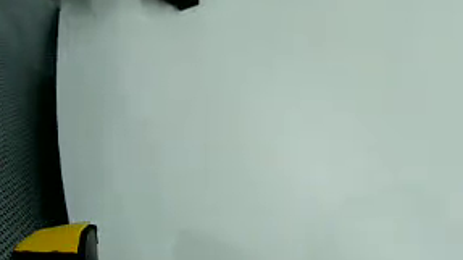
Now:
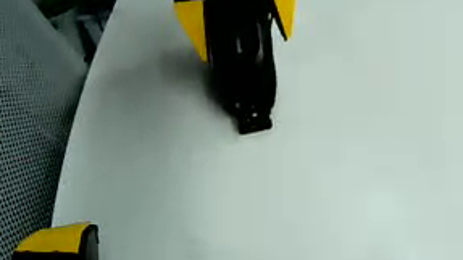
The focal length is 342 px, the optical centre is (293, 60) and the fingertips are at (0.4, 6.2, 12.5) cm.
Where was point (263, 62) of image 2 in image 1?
out of view
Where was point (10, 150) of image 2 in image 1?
[6, 88]
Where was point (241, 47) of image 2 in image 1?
out of view
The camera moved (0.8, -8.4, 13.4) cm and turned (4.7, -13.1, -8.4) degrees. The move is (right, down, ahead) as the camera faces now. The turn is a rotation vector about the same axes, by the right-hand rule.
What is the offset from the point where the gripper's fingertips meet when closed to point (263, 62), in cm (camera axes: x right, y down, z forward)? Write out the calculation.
Same point in image 1: out of view, so can't triangulate
Depth by eye ≈ 23.7 cm
Right of the camera = (x - centre x) * depth / focal length = (263 - 293) * 23.7 / 342 = -2.1 cm
Down from the camera = (y - centre y) * depth / focal length = (62 - 60) * 23.7 / 342 = 0.1 cm
From the fingertips = (right, down, depth) - fingertips = (-2.1, 0.1, 23.7) - (0.4, 6.2, 12.5) = (-2.5, -6.1, 11.2) cm
Between the fingers? no
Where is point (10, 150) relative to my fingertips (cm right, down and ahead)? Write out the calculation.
Same point in image 1: (6, 88)
Lens distortion: too large to triangulate
Depth by eye ≈ 18.9 cm
Right of the camera ≈ -21.7 cm
Down from the camera ≈ 6.9 cm
From the fingertips = (right, down, depth) - fingertips = (-21.7, 6.9, 18.9) - (0.4, 6.2, 12.5) = (-22.1, 0.7, 6.4) cm
Between the fingers? no
